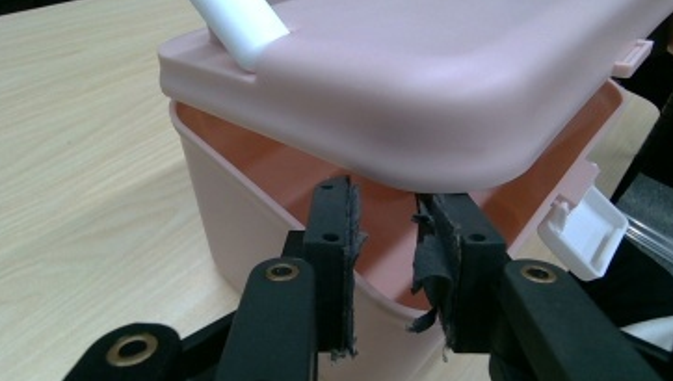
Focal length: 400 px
Q1. What is the depth value of the white latch at pixel [586, 235]?
A1. 7.1 inches

Q2. From the camera's point of view, is the spot at [515, 158] or the spot at [123, 77] farther away?
A2. the spot at [123, 77]

Q3. The spot at [12, 32] — depth?
A3. 17.3 inches

